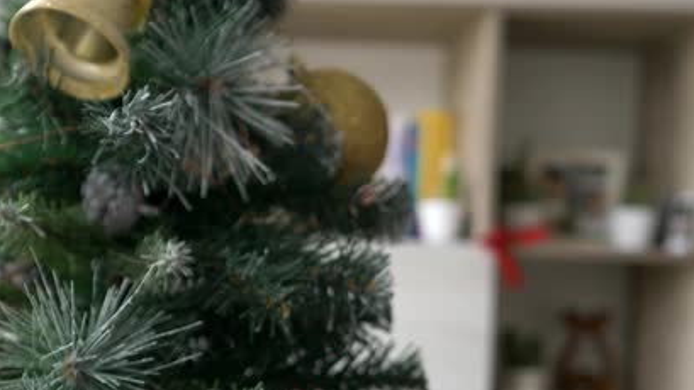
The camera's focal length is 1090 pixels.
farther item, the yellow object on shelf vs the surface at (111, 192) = The yellow object on shelf
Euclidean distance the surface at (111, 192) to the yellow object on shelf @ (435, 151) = 3 ft
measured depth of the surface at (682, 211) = 6 ft
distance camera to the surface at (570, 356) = 6 ft
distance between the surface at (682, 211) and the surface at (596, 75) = 1 ft
